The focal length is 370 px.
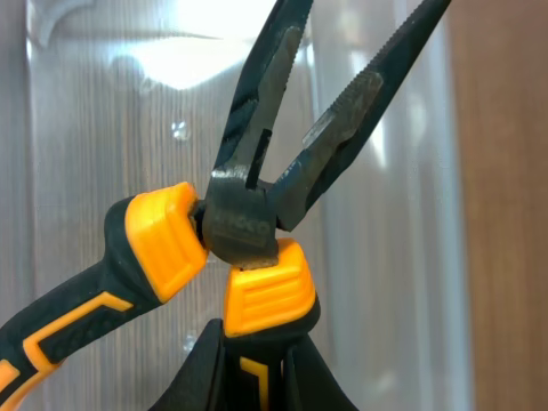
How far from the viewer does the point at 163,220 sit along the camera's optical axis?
0.069 metres

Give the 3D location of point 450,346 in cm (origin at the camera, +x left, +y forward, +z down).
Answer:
(-11.1, 23.9, 8.9)

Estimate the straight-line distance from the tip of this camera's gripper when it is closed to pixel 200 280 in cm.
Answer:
12.0

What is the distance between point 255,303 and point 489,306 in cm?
22.6

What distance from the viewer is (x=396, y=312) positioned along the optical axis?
232 mm

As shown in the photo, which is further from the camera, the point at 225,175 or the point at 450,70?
the point at 450,70

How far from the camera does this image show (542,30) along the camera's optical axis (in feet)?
0.849

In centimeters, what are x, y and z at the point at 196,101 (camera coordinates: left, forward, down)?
(4.5, 21.1, -6.0)

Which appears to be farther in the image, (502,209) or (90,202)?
(502,209)

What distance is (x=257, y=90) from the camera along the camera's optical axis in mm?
71

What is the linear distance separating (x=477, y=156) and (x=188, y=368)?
0.241m

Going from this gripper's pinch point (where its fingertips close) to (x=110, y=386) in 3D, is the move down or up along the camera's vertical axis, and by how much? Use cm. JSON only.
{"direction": "down", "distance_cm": 6.4}

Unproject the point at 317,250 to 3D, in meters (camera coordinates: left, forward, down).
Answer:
(-0.026, 0.223, 0.027)

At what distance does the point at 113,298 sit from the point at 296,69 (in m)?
0.188

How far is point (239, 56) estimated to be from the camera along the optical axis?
0.712 ft

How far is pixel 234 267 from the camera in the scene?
78mm

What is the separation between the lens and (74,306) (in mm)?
70

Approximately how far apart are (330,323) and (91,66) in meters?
0.202

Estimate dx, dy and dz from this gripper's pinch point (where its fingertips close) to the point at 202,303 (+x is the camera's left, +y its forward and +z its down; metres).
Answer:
(0.036, 0.113, 0.021)

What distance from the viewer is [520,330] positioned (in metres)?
0.249

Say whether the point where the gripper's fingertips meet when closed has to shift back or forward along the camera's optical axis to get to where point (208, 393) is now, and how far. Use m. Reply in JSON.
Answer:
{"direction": "back", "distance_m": 0.033}

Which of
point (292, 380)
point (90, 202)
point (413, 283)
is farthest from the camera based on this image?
point (413, 283)

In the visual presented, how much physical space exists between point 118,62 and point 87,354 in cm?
16.2

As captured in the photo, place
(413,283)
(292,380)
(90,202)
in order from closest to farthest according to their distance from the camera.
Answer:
1. (292,380)
2. (90,202)
3. (413,283)

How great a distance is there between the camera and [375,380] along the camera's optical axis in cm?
22.8
